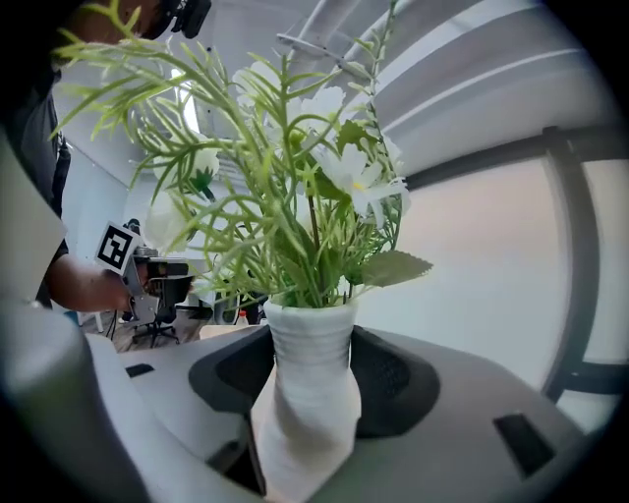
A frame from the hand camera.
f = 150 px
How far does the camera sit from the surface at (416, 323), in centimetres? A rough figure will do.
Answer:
Estimated at 66 centimetres.
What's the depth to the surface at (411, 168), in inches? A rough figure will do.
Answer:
Depth: 26 inches.
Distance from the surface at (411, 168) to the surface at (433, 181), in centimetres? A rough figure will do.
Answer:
About 14 centimetres.
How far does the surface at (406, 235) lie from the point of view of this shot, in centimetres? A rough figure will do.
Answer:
79 centimetres, roughly.
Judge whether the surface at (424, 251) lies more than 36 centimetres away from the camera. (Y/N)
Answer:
Y
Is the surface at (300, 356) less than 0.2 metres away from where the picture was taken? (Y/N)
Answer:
Y
